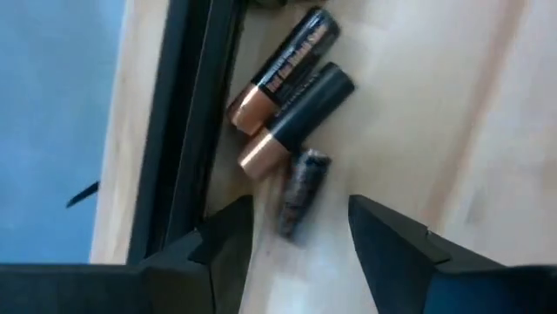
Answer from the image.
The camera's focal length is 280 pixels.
Operator: Seen from the camera, which direction should I sweep my arm to get from the black frame rail at 192,113 over to the small dark battery at 298,188: right or left?
Robot: right
Operator: After rotating the image a quarter turn to the right, would the black frame rail at 192,113 sit below or above the small dark battery at 298,188?
Robot: above
Operator: If the picture were mirrored top-to-bottom, would the black frame rail at 192,113 then sit nearer the top edge than the small dark battery at 298,188?
Robot: no
